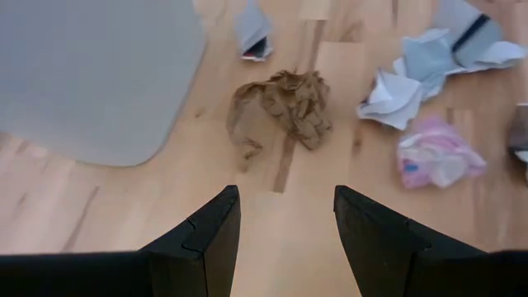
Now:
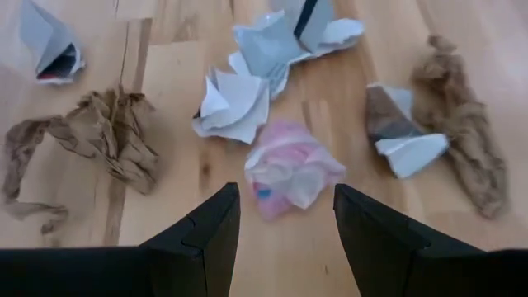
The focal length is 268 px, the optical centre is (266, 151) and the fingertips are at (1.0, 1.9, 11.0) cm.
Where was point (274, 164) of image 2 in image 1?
[427, 147]
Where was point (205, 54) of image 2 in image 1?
[366, 54]
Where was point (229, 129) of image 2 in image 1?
[385, 116]
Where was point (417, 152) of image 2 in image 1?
out of view
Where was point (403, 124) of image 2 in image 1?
out of view
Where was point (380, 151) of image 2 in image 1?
[522, 158]
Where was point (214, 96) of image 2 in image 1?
[381, 88]
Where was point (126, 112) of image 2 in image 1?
[314, 89]
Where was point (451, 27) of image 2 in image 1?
out of view
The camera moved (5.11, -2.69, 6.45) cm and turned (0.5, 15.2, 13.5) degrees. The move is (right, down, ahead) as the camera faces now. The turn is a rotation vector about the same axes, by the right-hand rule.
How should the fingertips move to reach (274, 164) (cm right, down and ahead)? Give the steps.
Same point in image 1: (427, 147)
Lens distortion: small
Without the rotation = (427, 147) rotated by (-0.5, -15.2, -13.5) degrees = (338, 124)
Parallax in x = 338 - 274 = 64 px
Pixels from centre = 338 - 266 = 72 px
Depth = (focal length * move right - pixels from centre * move ahead) / parallax = (268 * 5.11 - 72 * 6.45) / 64 = (1369.48 - 464.4) / 64 = 905.08 / 64 = 14.1 cm
Right of the camera = (x - centre x) * depth / focal length = (274 - 266) * 14.1 / 268 = 0.4 cm
Down from the camera = (y - centre y) * depth / focal length = (164 - 151) * 14.1 / 268 = 0.7 cm
From the fingertips = (right, down, depth) - fingertips = (0.4, 0.7, 14.1) - (1.0, 1.9, 11.0) = (-0.6, -1.2, 3.1) cm
Between the fingers? no
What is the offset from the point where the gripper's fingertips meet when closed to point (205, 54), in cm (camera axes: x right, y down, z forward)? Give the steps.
Same point in image 1: (366, 54)
Lens distortion: small
Without the rotation = (366, 54) rotated by (-0.5, -15.2, -13.5) degrees = (268, 50)
Parallax in x = 268 - 205 = 63 px
Pixels from centre = 268 - 266 = 2 px
Depth = (focal length * move right - pixels from centre * move ahead) / parallax = (268 * 5.11 - 2 * 6.45) / 63 = (1369.48 - 12.9) / 63 = 1356.58 / 63 = 21.5 cm
Right of the camera = (x - centre x) * depth / focal length = (205 - 266) * 21.5 / 268 = -4.9 cm
Down from the camera = (y - centre y) * depth / focal length = (54 - 151) * 21.5 / 268 = -7.8 cm
From the fingertips = (right, down, depth) - fingertips = (-4.9, -7.8, 21.5) - (1.0, 1.9, 11.0) = (-5.9, -9.7, 10.5) cm
Between the fingers? no
